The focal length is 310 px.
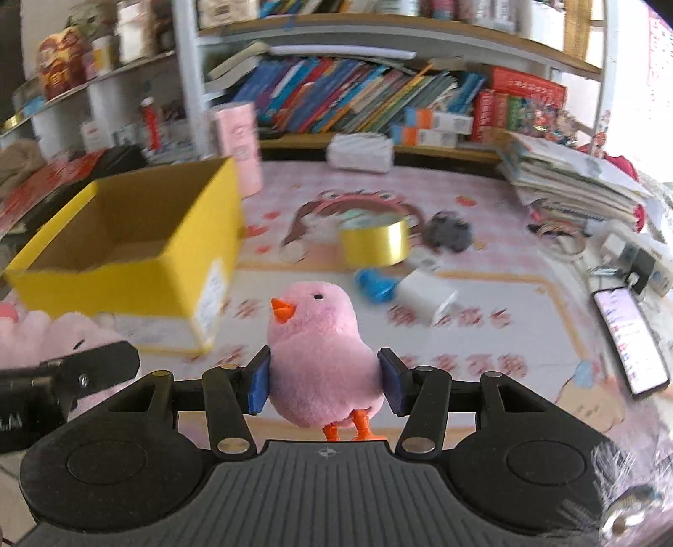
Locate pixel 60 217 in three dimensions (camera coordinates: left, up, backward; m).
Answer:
(0.351, 0.083, -0.302)

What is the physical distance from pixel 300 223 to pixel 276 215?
1.88 inches

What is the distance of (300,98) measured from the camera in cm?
63.2

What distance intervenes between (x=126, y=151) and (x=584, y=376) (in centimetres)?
102.2

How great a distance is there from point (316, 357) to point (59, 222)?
407 millimetres

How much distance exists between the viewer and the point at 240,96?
0.65m

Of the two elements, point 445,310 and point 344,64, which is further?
point 344,64

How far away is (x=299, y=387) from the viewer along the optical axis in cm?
11.2

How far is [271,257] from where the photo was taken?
0.39m

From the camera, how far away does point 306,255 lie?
391mm

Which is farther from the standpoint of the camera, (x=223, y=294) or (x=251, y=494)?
(x=223, y=294)

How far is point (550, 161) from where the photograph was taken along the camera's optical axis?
38.2 centimetres

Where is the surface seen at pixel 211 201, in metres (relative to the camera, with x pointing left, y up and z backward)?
(0.113, 0.079, -0.294)

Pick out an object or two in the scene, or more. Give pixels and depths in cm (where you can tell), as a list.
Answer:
- tape (374, 242): 31.5 cm
- pink mat (483, 197): 51.5 cm
- phone (631, 341)
- white block (427, 296): 29.5 cm
- chick (319, 353): 11.7 cm
- dark toy (448, 232): 37.9 cm

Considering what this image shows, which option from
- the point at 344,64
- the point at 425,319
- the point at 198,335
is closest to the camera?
the point at 198,335

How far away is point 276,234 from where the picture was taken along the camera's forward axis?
1.411 feet

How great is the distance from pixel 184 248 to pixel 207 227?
56 mm

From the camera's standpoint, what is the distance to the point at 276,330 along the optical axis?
0.13 m
